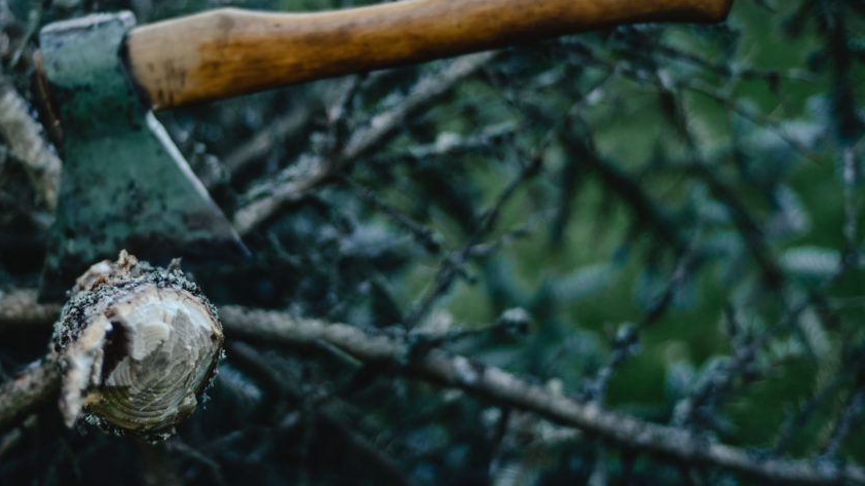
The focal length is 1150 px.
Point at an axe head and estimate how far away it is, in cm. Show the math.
Pixel: (117, 163)
Edges: (71, 21), (151, 261)
Span in the image = √((151 - 71)² + (261 - 21)²) = 253 px
True span ≈ 12.6 cm
Distance from the camera = focal length × true span / span in the image = 1150 × 12.6 / 253 = 57.3 cm
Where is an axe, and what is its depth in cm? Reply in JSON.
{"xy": [292, 51], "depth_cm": 57.8}
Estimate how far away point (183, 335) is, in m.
0.496
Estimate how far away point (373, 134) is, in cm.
68.1
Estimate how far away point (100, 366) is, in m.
0.477
